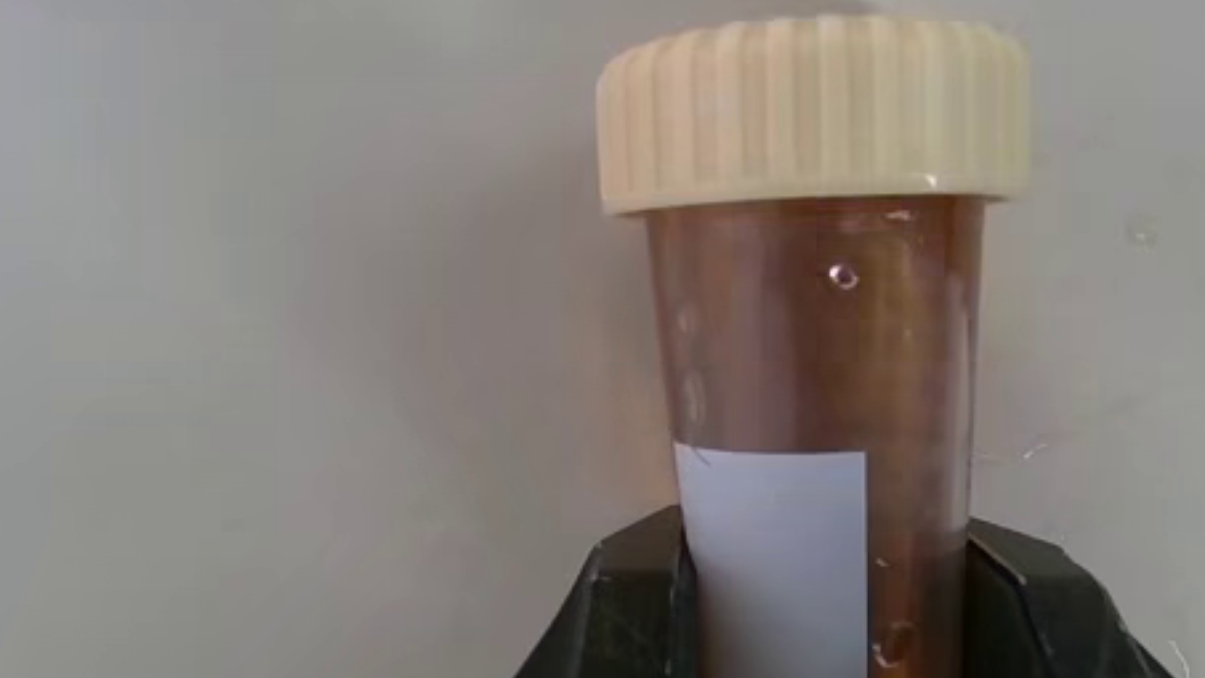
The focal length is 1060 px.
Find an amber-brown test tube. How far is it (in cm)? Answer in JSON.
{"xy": [812, 168], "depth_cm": 6.8}
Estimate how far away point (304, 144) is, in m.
0.10
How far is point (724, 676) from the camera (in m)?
0.08
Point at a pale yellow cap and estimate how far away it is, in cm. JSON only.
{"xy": [833, 105], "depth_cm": 6.7}
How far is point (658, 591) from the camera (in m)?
0.07
